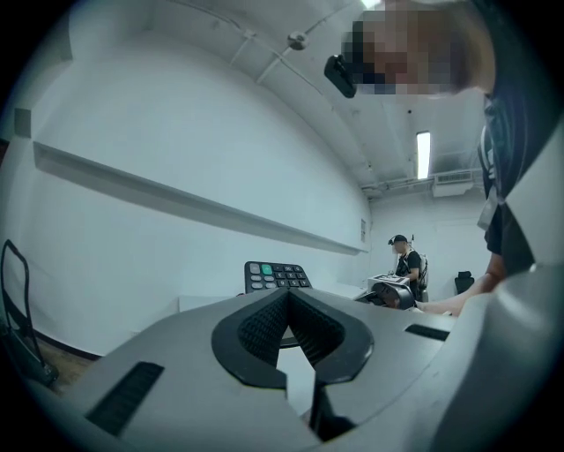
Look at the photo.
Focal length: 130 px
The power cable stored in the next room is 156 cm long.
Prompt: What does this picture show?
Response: A fisheye view over a grey gripper with black jaws shows a calculator just beyond it, a person leaning in at the right, and another person seated further back in a white room.

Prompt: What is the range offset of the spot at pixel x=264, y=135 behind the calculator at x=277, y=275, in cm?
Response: 88.5cm.

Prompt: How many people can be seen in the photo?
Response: There are two people.

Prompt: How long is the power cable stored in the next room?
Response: 156 cm

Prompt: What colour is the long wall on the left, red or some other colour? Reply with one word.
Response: White

